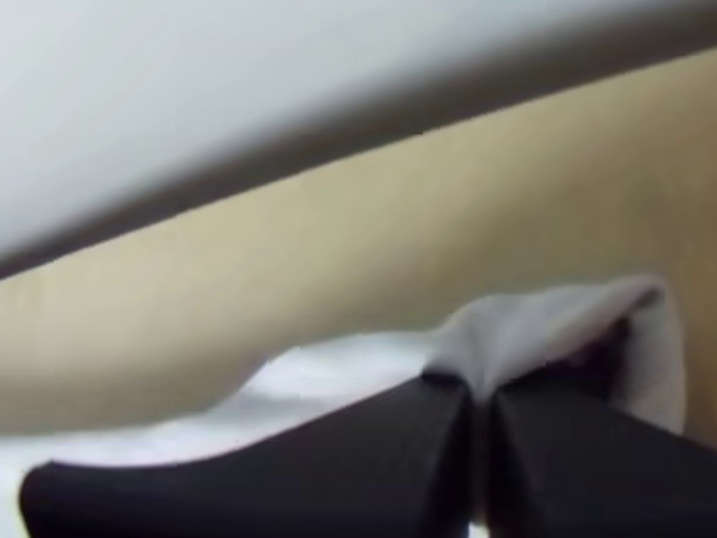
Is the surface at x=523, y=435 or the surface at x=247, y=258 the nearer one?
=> The surface at x=523, y=435
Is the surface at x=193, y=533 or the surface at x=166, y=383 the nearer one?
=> The surface at x=193, y=533
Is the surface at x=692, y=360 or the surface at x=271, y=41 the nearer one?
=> The surface at x=692, y=360
